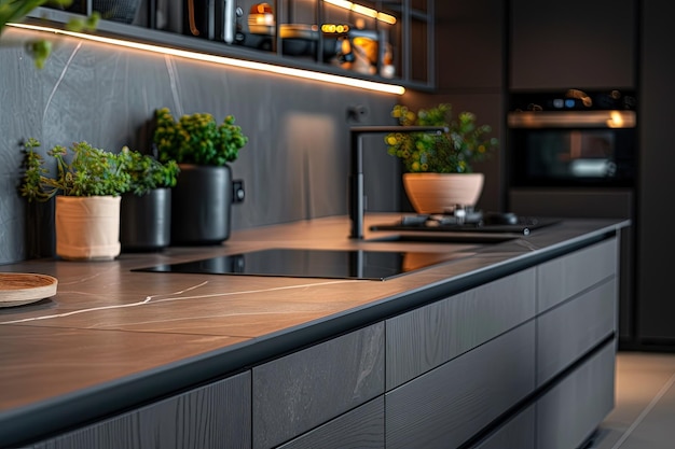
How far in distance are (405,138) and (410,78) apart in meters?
0.69

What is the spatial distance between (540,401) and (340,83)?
1.82m

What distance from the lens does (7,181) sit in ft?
8.00

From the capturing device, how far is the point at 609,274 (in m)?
3.98

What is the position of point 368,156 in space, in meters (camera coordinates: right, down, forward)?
(0.14, -0.30, 4.84)

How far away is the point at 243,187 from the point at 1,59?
130 centimetres

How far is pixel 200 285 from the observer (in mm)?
1964

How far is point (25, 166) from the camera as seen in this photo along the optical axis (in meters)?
2.50

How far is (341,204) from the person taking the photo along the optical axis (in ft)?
14.7

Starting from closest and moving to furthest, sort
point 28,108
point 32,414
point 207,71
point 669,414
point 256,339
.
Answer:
point 32,414
point 256,339
point 28,108
point 207,71
point 669,414

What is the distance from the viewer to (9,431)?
1002 millimetres

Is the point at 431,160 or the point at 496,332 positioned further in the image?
the point at 431,160

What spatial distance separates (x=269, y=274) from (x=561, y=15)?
356 centimetres

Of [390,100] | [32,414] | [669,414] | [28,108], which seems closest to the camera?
[32,414]

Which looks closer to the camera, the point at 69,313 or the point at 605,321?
the point at 69,313

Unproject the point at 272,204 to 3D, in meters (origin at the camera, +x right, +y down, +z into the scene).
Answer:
(-0.23, -0.07, 3.86)

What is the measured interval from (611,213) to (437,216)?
171cm

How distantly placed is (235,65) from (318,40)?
0.29 meters

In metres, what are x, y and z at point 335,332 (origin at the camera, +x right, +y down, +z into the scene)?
(0.00, 0.17, 1.74)

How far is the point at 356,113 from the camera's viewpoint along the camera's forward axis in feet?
15.0

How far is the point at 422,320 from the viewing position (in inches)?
82.0

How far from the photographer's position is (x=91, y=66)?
276 centimetres

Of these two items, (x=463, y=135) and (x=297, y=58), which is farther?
(x=463, y=135)
